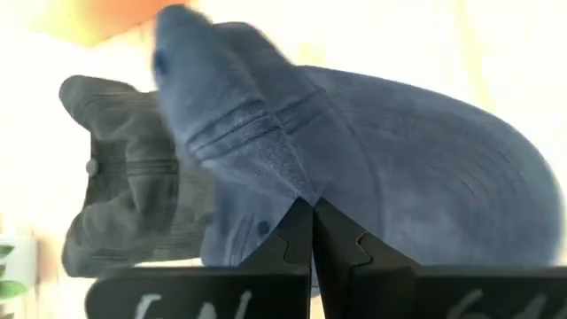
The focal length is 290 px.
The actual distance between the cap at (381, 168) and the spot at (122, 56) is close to 12 inches.
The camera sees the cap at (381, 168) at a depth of 5 inches.
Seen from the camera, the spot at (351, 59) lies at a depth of 10 inches.
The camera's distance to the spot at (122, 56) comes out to 12 inches.
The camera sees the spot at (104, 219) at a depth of 9 inches.
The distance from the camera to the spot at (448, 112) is 5 inches.
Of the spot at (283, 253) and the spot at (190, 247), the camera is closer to the spot at (283, 253).
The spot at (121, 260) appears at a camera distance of 9 inches.
